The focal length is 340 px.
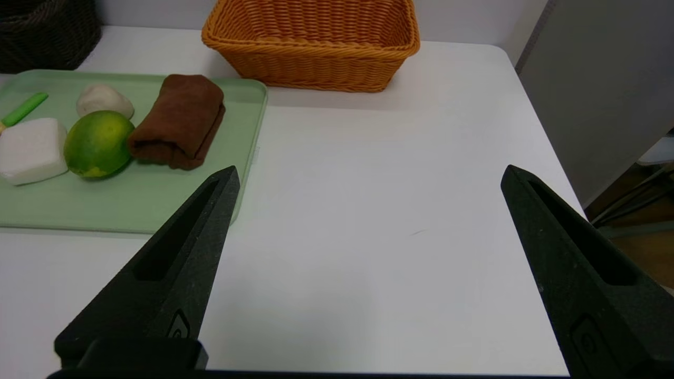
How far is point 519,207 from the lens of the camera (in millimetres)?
105

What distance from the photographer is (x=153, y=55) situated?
57.1 cm

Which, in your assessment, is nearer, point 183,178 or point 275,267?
point 275,267

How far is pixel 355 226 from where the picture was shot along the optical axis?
0.38m

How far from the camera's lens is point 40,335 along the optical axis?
29.6 centimetres

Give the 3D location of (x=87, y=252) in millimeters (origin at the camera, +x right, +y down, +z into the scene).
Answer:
(-253, 64, 345)

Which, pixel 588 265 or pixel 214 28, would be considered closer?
pixel 588 265

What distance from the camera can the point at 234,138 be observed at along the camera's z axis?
44.9 cm

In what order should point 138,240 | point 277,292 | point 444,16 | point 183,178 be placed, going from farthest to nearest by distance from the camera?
1. point 444,16
2. point 183,178
3. point 138,240
4. point 277,292

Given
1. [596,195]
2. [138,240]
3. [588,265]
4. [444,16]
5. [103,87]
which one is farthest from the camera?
[596,195]

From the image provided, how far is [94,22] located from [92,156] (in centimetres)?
35.8

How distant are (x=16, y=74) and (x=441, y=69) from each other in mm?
657

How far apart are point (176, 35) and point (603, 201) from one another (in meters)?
1.17

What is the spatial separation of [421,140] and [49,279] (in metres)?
0.44

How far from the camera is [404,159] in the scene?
0.44 meters

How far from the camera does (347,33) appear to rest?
1.914 feet

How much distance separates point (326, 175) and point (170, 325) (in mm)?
353

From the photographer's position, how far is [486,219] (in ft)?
1.27

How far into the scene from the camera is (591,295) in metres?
0.07

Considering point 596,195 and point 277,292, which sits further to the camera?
point 596,195

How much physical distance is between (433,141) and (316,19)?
0.29 m

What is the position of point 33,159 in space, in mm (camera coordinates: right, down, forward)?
(-339, -34, 382)

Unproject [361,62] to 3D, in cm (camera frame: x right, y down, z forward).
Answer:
(3.3, -16.9, 45.8)
